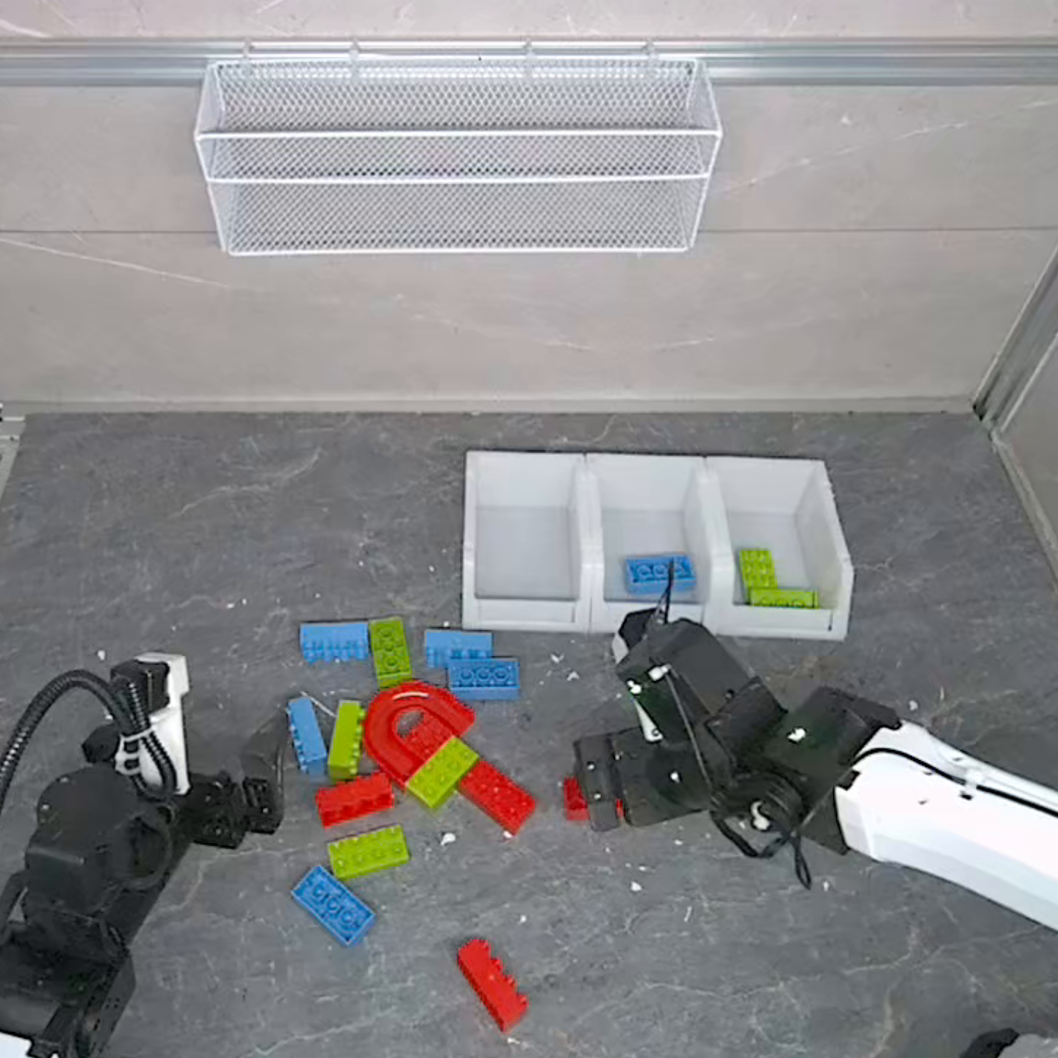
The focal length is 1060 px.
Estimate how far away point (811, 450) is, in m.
1.203
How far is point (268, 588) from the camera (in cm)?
107.8
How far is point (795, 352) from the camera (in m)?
1.211
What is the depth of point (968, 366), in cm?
124.0
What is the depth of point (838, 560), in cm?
101.3
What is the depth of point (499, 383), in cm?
124.5
